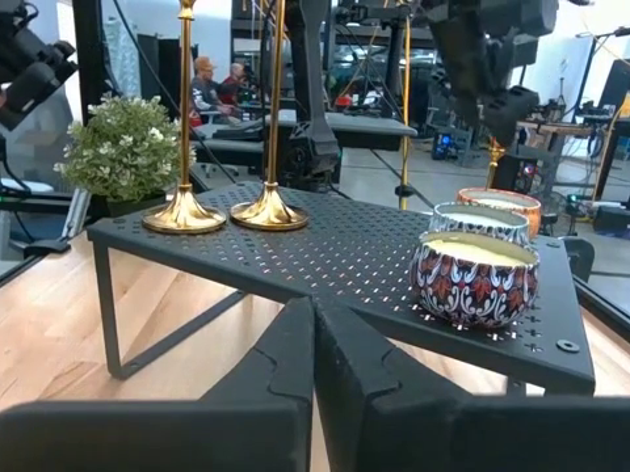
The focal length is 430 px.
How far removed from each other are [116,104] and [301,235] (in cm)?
38.7

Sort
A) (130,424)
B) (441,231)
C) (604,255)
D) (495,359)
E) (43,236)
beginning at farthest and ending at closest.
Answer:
(604,255) → (43,236) → (441,231) → (495,359) → (130,424)

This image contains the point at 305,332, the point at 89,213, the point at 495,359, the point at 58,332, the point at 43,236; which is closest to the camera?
the point at 305,332

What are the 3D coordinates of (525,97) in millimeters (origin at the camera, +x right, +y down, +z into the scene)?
(254, -168, 543)

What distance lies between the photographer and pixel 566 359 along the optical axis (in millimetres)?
202

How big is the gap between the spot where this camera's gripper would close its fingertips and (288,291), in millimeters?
136

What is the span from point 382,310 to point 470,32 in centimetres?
44.8

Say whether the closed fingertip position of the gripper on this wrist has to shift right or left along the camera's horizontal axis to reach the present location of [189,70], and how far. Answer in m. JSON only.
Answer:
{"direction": "left", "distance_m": 0.089}

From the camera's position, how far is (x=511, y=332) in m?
0.22

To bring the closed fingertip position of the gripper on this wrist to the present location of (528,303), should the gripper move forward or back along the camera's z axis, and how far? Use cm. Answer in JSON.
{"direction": "forward", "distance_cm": 10.4}

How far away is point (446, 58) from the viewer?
57.0cm

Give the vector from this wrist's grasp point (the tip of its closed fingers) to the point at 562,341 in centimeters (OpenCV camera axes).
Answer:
(11.9, 3.1, 10.6)

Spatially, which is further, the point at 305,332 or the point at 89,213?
the point at 89,213

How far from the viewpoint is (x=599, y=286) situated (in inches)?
112.77

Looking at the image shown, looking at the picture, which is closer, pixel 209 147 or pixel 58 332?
pixel 58 332

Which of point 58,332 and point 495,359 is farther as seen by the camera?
point 58,332

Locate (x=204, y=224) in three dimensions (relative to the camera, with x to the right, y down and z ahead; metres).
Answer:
(-0.084, -0.008, 0.313)

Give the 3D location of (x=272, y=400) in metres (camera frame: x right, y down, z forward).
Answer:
(-0.006, 0.022, 0.056)

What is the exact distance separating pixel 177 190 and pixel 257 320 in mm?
196

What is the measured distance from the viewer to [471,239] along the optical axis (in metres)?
0.24

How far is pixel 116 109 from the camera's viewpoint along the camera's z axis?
0.55m

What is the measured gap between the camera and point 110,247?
11.79 inches

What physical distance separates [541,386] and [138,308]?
0.40 metres

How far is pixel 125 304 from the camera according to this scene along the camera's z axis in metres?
0.47

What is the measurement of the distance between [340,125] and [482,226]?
1071mm

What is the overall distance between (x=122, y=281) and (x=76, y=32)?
1.386 ft

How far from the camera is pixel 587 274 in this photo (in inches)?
27.89
